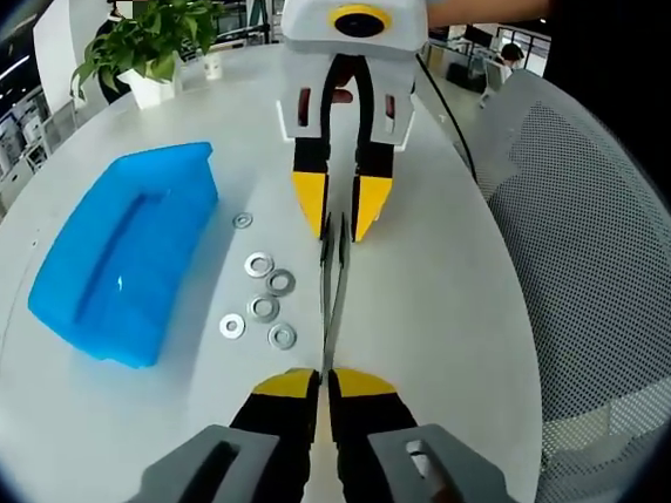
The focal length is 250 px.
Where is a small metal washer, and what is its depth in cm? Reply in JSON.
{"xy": [278, 273], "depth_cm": 15.8}
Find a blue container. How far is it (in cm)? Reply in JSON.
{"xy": [109, 279], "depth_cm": 14.7}
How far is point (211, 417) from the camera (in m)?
0.103
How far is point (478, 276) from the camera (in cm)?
15.7
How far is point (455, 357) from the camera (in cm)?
12.4
